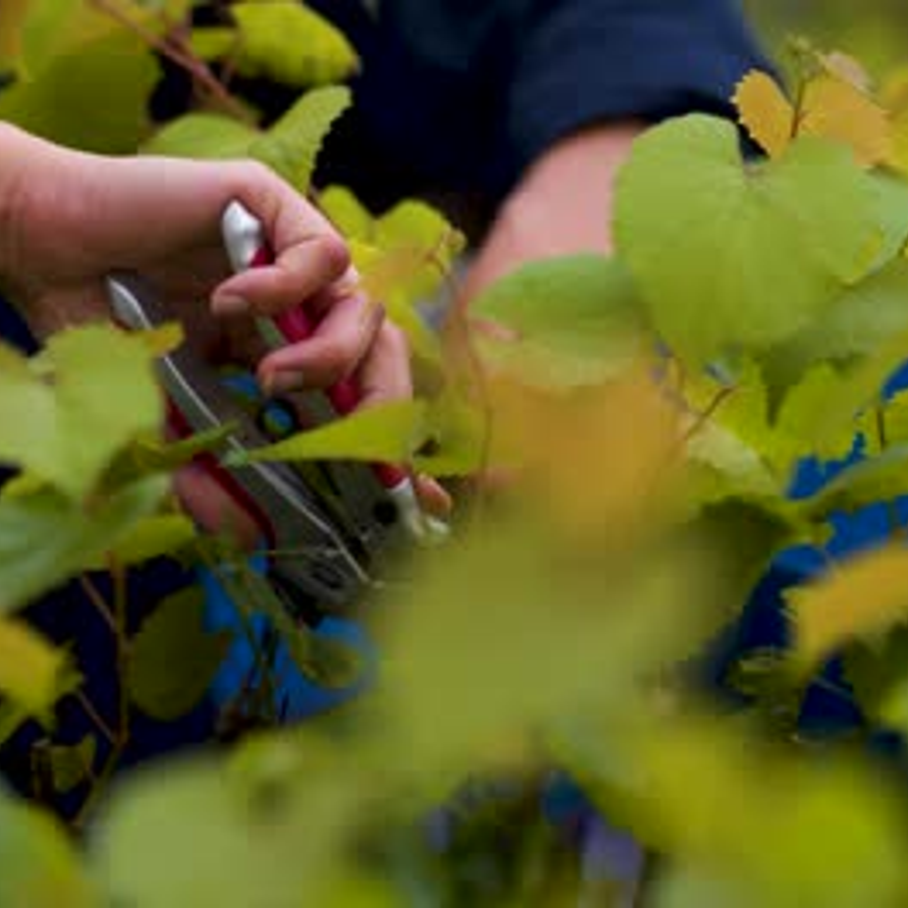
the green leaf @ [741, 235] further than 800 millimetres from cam Yes.
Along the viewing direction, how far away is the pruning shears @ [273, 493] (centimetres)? 132.1
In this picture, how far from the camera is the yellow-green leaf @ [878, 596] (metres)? 0.943
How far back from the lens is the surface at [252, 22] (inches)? 64.6
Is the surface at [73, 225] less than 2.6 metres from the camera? Yes.
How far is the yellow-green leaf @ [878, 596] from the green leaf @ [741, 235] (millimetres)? 209
